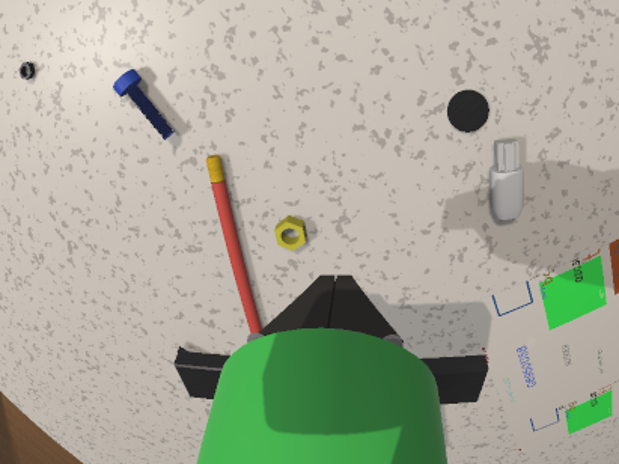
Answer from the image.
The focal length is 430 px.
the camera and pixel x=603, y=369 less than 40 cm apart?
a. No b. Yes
b
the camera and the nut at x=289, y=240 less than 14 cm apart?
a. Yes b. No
b
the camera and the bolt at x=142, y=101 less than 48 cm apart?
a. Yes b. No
a
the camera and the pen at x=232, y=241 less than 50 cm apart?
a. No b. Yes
b
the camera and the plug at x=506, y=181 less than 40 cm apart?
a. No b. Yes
b
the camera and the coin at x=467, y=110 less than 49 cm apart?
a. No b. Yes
b
